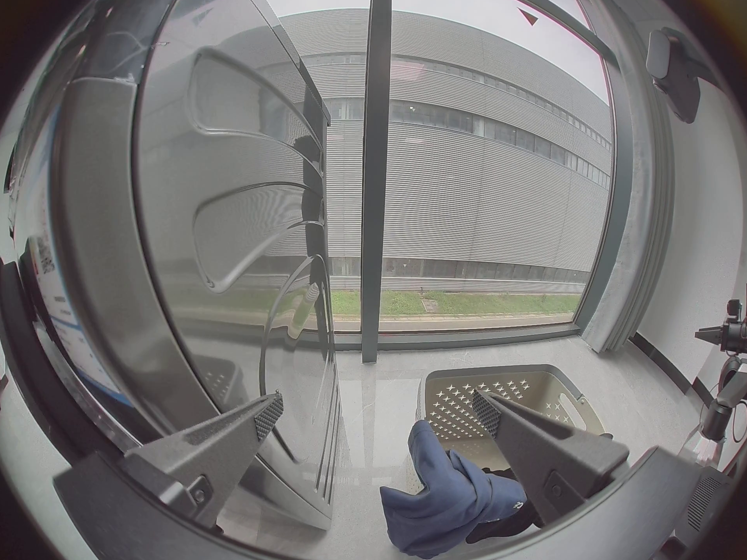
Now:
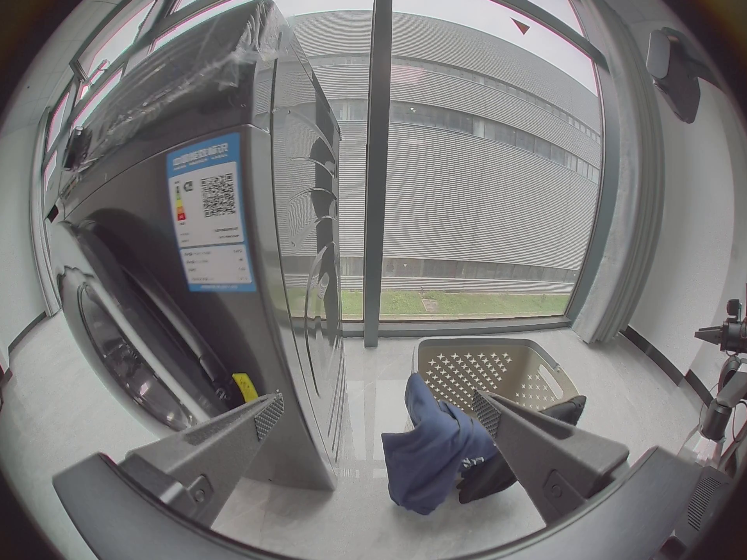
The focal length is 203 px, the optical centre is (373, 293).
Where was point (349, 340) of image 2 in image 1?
[345, 354]
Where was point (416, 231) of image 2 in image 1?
[420, 234]
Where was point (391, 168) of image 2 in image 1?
[390, 167]
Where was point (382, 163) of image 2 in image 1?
[380, 156]
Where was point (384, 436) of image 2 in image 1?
[384, 493]
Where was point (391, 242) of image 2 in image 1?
[392, 242]
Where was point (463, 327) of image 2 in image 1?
[469, 338]
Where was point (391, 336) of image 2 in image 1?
[391, 350]
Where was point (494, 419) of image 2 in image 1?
on the gripper
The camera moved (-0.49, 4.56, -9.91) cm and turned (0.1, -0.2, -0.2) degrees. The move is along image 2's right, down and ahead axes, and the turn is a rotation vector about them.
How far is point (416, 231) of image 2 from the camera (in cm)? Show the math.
Match in image 1: (420, 234)
Lens distortion: small
Corrected for the turn = (420, 234) rotated by (-0.1, 0.2, 0.2) degrees = (421, 235)
Parallax in x = 421 - 416 = 5 px, too small to triangulate
Estimated depth ≈ 91.2 cm
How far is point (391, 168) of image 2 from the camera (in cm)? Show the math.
Match in image 1: (390, 167)
Lens distortion: too large to triangulate
Estimated depth ≈ 78.4 cm
